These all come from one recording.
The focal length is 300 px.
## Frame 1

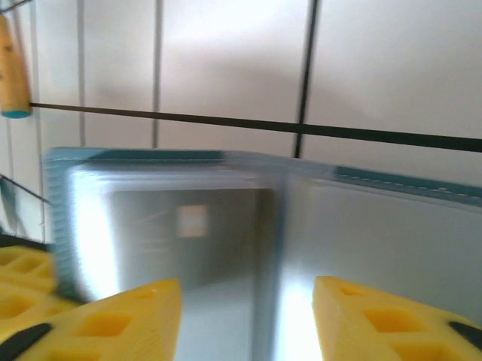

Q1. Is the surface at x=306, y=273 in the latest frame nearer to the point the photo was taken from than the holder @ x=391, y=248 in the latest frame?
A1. No

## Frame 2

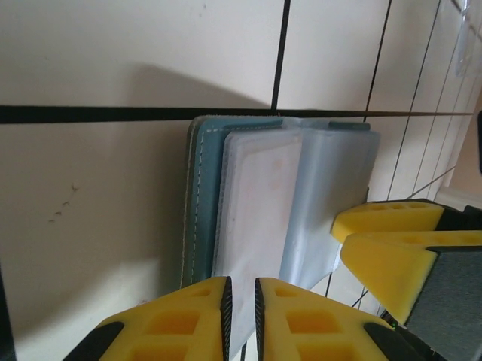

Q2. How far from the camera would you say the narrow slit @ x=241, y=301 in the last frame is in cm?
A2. Roughly 11.5 centimetres

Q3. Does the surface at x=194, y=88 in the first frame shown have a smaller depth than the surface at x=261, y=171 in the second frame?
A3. No

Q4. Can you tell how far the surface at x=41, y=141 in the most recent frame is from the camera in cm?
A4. Roughly 6.9 centimetres

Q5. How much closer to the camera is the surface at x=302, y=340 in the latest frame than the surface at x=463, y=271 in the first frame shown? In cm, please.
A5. 3.7 centimetres

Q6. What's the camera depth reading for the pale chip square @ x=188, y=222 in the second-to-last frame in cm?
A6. Roughly 9.6 centimetres

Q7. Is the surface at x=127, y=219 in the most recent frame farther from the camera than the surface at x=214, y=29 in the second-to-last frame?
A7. No

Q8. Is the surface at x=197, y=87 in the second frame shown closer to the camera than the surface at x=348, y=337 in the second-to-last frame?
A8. No

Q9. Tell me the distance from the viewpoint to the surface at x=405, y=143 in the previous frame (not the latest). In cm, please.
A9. Roughly 10.2 centimetres

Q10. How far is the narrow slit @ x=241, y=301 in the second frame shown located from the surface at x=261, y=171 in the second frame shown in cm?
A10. Roughly 5.2 centimetres

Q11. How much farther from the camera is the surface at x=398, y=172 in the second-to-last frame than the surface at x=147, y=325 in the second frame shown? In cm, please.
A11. 3.9 centimetres

